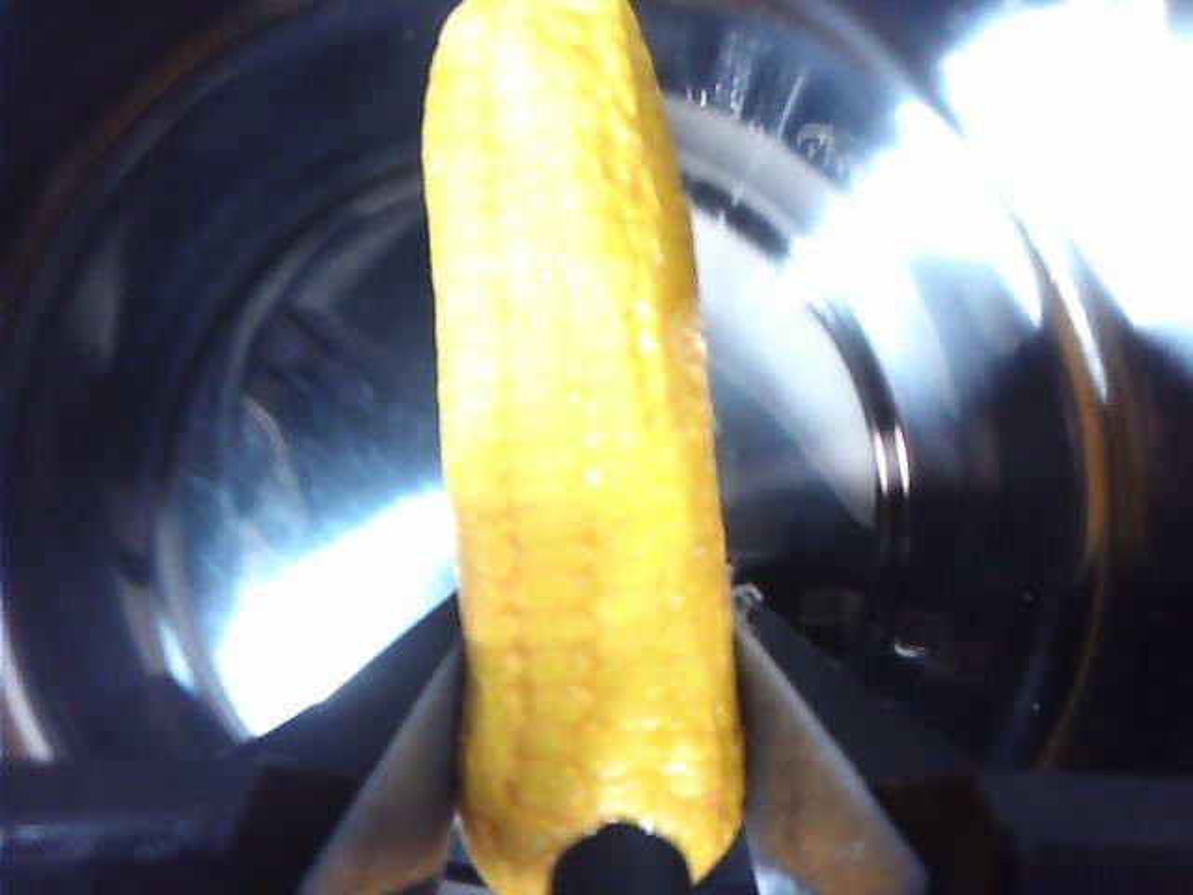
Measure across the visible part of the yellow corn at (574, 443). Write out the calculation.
True size ~ 3.5 cm
Edge pixels: (441, 451), (712, 435)
Apparent size = sqrt((712 - 441)**2 + (451 - 435)**2) = 271 px
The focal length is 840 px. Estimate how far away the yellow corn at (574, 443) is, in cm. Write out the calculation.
Depth = focal length * true size / apparent size = 840 * 3.5 / 271 = 10.8 cm
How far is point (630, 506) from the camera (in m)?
0.100
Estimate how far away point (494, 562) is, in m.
0.101
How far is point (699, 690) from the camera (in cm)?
10.0
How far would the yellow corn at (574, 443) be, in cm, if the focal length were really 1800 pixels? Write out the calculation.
Depth = focal length * true size / apparent size = 1800 * 3.5 / 271 = 23.2 cm
